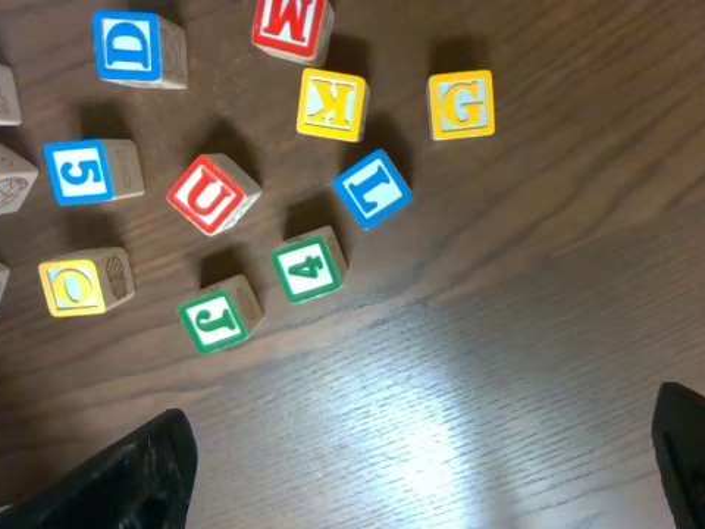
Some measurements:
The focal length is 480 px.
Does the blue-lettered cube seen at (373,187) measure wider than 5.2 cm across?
No.
